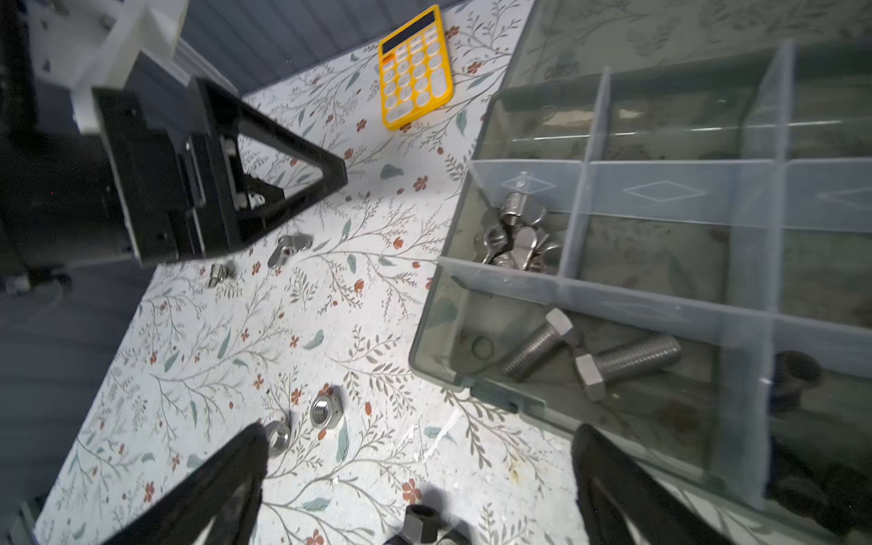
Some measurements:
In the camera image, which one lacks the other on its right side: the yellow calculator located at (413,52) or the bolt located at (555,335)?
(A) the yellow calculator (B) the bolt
(B)
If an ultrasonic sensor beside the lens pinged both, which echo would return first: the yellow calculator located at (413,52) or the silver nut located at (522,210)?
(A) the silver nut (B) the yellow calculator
(A)
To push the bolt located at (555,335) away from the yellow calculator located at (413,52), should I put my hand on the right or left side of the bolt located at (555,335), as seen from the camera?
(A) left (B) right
(A)
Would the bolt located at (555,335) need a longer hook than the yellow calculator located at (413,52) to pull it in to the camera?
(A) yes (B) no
(B)
